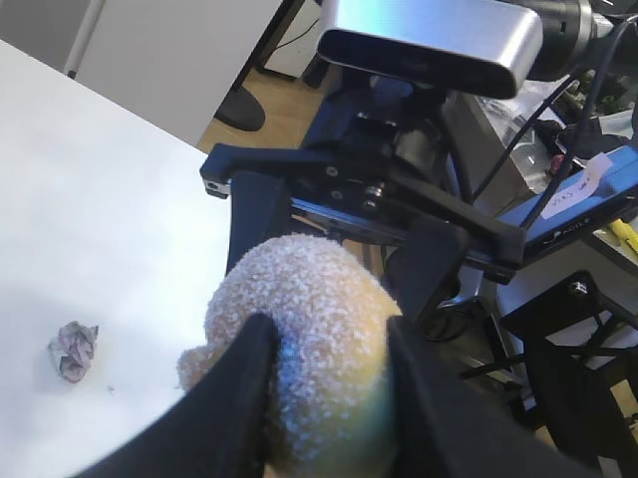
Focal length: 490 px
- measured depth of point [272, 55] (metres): 2.886
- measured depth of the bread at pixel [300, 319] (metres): 0.097
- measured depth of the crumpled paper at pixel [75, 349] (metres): 0.381
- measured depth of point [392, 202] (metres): 0.206
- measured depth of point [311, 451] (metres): 0.084
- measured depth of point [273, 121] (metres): 2.537
